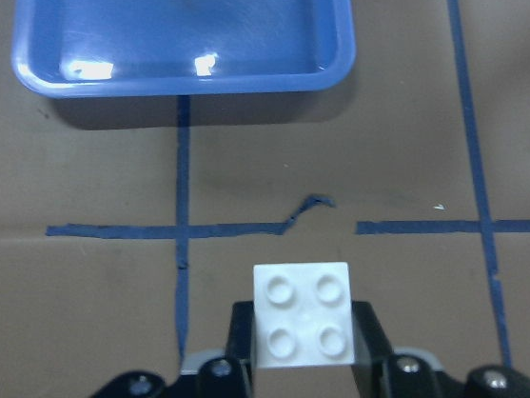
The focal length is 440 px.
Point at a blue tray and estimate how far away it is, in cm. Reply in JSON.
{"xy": [120, 17], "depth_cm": 37.9}
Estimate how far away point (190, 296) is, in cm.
32.7
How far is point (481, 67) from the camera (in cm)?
38.0
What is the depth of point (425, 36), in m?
0.39
